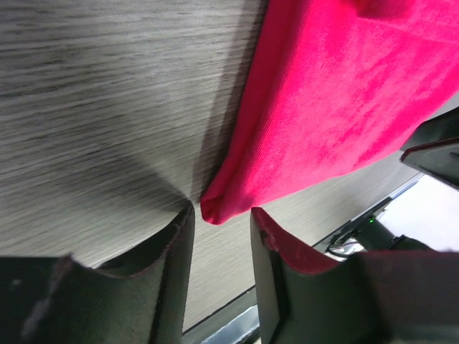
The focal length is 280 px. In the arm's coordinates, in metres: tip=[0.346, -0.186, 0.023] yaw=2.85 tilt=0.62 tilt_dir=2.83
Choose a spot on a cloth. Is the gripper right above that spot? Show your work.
Cloth: pixel (348, 74)
Where the gripper would land: (223, 208)
Error right in the picture ≈ 0.066 m
Error up in the picture ≈ 0.057 m
Picture right, in the arm's axes = (cos(yaw), sin(yaw)) = (cos(2.85), sin(2.85)) = (-0.958, 0.287)
Picture up, in the arm's axes = (-sin(yaw), cos(yaw)) = (-0.287, -0.958)
Move = error right × picture right + error up × picture up = 0.066 × (-0.958, 0.287) + 0.057 × (-0.287, -0.958) = (-0.080, -0.036) m
New position = tip + move = (0.346, -0.186) + (-0.080, -0.036) = (0.266, -0.222) m
Length of the move = √((-0.080)² + (-0.036)²) = 0.088 m
Lined up (within 0.02 m)? 0.088 ≥ 0.02, so no
